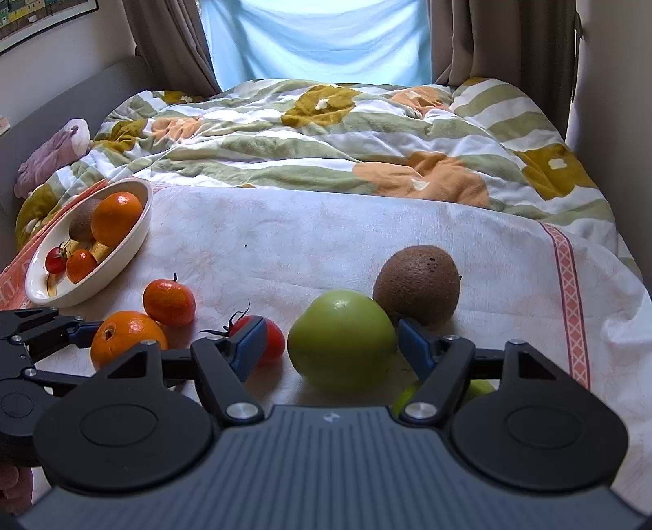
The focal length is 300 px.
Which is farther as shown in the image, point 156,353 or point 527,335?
point 527,335

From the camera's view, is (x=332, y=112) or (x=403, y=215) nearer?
(x=403, y=215)

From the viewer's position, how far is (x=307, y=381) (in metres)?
0.17

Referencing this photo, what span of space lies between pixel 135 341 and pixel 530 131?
950 millimetres

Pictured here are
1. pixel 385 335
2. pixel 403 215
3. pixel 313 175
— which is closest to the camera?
pixel 385 335

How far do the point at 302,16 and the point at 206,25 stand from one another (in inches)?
21.16

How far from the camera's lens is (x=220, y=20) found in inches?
47.04

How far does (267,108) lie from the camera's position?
961mm

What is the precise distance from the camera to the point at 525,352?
76mm

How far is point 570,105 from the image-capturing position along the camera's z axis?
82.7 centimetres

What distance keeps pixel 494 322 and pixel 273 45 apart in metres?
1.58

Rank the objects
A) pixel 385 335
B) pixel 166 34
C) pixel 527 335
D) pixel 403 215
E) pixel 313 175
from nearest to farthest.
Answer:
1. pixel 385 335
2. pixel 527 335
3. pixel 403 215
4. pixel 313 175
5. pixel 166 34

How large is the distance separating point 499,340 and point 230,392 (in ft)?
0.55

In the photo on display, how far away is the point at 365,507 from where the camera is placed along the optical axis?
3.3cm

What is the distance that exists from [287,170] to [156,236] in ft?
1.40

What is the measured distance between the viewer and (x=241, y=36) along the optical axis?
1257 millimetres

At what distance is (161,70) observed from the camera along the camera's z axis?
4.205ft

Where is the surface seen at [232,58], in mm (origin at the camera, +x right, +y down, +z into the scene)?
(-529, -1047, 1354)

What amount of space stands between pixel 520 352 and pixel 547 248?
0.567 ft

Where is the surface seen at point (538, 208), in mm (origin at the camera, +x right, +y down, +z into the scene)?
(407, -82, 488)

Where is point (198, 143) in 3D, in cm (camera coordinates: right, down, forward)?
(-41.4, -34.0, 85.7)

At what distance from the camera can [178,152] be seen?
85.2 cm

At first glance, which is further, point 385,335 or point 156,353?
point 385,335
